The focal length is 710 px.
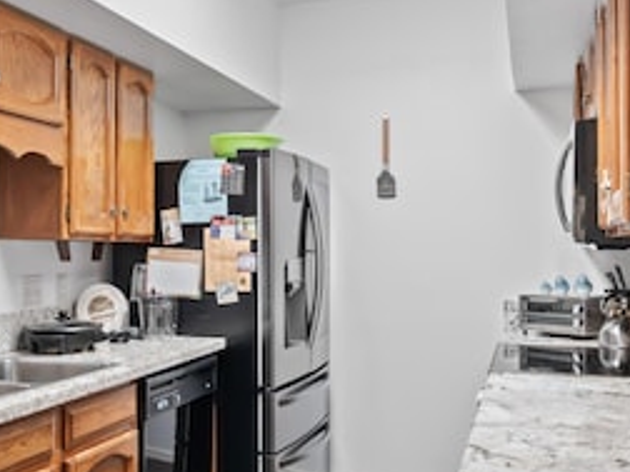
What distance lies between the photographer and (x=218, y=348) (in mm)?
2951

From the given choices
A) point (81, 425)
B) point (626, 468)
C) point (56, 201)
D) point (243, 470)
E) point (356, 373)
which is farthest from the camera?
point (356, 373)

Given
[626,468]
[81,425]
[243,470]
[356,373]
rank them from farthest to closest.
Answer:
[356,373], [243,470], [81,425], [626,468]

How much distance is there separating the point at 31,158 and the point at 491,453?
77.1 inches

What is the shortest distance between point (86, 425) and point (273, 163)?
4.58 ft

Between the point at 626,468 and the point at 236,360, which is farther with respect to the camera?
the point at 236,360

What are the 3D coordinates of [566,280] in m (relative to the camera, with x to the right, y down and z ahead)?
(1.20, 0.22, 3.46)

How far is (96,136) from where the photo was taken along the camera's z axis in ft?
8.83

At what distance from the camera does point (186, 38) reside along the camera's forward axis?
9.17 feet

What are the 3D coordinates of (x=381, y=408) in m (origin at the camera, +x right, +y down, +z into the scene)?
(0.34, 0.91, 3.72)

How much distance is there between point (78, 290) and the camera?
3.09m

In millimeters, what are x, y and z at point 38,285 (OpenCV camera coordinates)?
(-1121, 203, 2822)

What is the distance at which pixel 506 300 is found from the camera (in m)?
3.56

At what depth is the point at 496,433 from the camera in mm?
1466

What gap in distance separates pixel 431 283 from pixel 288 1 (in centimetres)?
169

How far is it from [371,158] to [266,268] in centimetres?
105

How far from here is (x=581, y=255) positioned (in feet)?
11.5

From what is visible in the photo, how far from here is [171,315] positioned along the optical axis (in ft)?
10.2

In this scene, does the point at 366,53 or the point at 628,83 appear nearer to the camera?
the point at 628,83

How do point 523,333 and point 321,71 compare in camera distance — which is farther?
point 321,71

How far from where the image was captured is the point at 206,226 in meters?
3.08

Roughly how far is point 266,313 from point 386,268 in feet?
3.06

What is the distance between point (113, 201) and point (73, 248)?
1.38 ft
